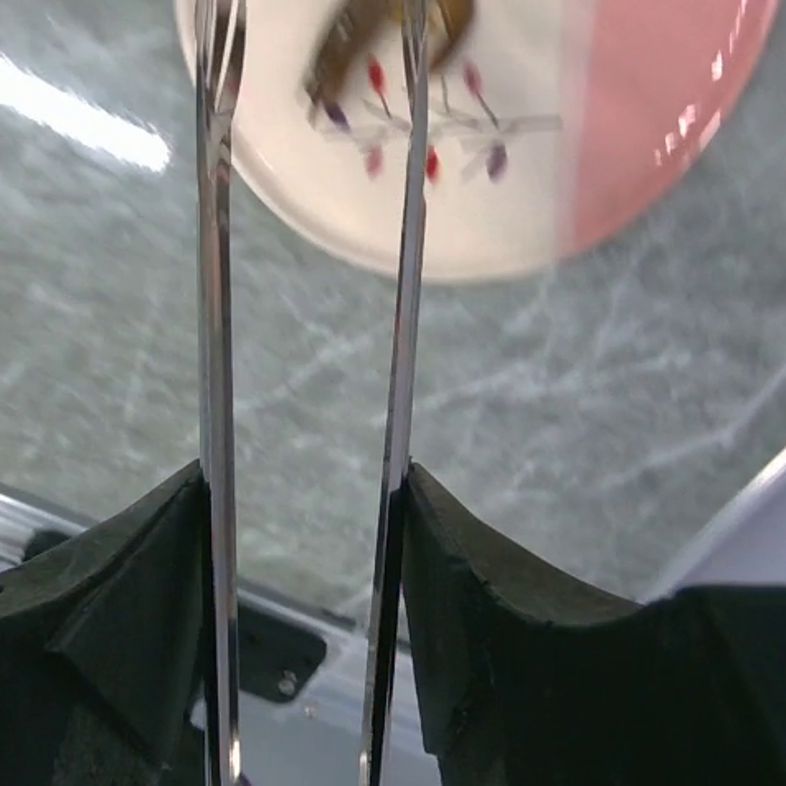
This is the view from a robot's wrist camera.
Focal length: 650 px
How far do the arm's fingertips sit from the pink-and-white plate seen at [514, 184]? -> That's about 17.3 centimeters.
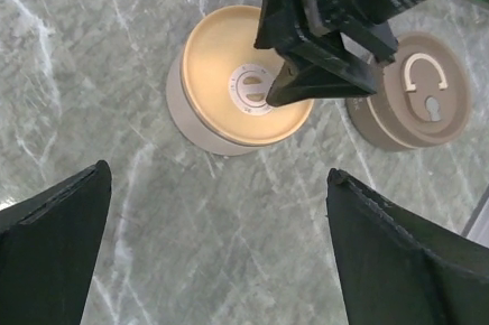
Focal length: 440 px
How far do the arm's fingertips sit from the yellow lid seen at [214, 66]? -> That's about 19.8 centimeters.
